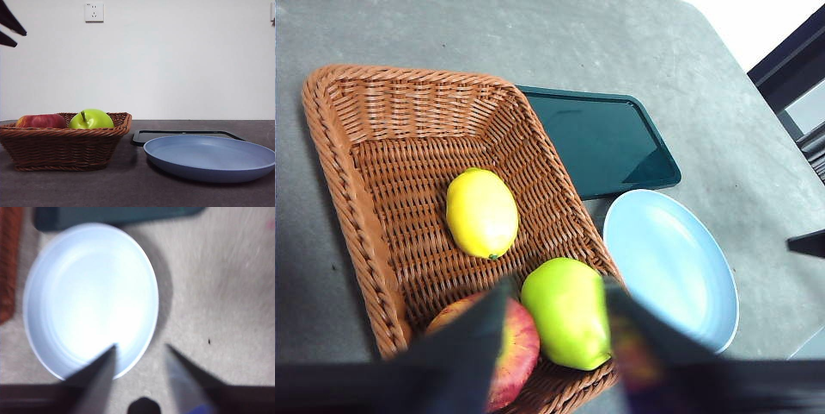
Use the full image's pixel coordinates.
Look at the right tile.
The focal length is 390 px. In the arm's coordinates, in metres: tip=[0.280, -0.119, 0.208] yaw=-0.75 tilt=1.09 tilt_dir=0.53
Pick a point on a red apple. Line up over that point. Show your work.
Red apple: at (517, 344)
Where the gripper would land: (420, 401)
Error right in the image ≈ 0.037 m
Error up in the image ≈ 0.022 m
Image right, in the arm's axes = (cos(yaw), sin(yaw)) = (cos(-0.75), sin(-0.75)) = (0.732, -0.682)
Image up, in the arm's axes = (-sin(yaw), cos(yaw)) = (0.682, 0.732)
Move = error right × image right + error up × image up = 0.037 × (0.732, -0.682) + 0.022 × (0.682, 0.732) = (0.042, -0.009) m
Goal = tip + move = (0.280, -0.119) + (0.042, -0.009) = (0.322, -0.128) m
Length of the move = √(0.042² + (-0.009)²) = 0.043 m
Already lined up (within 0.02 m)? 0.043 ≥ 0.02, so no
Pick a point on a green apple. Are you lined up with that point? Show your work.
Green apple: at (568, 313)
Where the gripper would land: (420, 401)
Error right in the image ≈ 0.075 m
Error up in the image ≈ 0.049 m
Image right, in the arm's axes = (cos(yaw), sin(yaw)) = (cos(-0.75), sin(-0.75)) = (0.732, -0.682)
Image up, in the arm's axes = (-sin(yaw), cos(yaw)) = (0.682, 0.732)
Move = error right × image right + error up × image up = 0.075 × (0.732, -0.682) + 0.049 × (0.682, 0.732) = (0.088, -0.015) m
Goal = tip + move = (0.280, -0.119) + (0.088, -0.015) = (0.368, -0.134) m
Length of the move = √(0.088² + (-0.015)²) = 0.089 m
Lined up (within 0.02 m)? 0.089 ≥ 0.02, so no
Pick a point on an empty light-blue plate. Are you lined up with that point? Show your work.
Empty light-blue plate: at (671, 266)
Where the gripper would land: (420, 401)
Error right in the image ≈ 0.266 m
Error up in the image ≈ 0.174 m
Image right, in the arm's axes = (cos(yaw), sin(yaw)) = (cos(-0.75), sin(-0.75)) = (0.732, -0.682)
Image up, in the arm's axes = (-sin(yaw), cos(yaw)) = (0.682, 0.732)
Move = error right × image right + error up × image up = 0.266 × (0.732, -0.682) + 0.174 × (0.682, 0.732) = (0.313, -0.054) m
Goal = tip + move = (0.280, -0.119) + (0.313, -0.054) = (0.593, -0.173) m
Length of the move = √(0.313² + (-0.054)²) = 0.318 m
Lined up (within 0.02 m)? 0.318 ≥ 0.02, so no
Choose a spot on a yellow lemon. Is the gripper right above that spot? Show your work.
Yellow lemon: at (482, 213)
Where the gripper would land: (420, 401)
Error right in the image ≈ 0.006 m
Error up in the image ≈ 0.119 m
Image right, in the arm's axes = (cos(yaw), sin(yaw)) = (cos(-0.75), sin(-0.75)) = (0.732, -0.682)
Image up, in the arm's axes = (-sin(yaw), cos(yaw)) = (0.682, 0.732)
Move = error right × image right + error up × image up = 0.006 × (0.732, -0.682) + 0.119 × (0.682, 0.732) = (0.086, 0.083) m
Goal = tip + move = (0.280, -0.119) + (0.086, 0.083) = (0.366, -0.036) m
Length of the move = √(0.086² + 0.083²) = 0.120 m
Lined up (within 0.02 m)? 0.120 ≥ 0.02, so no
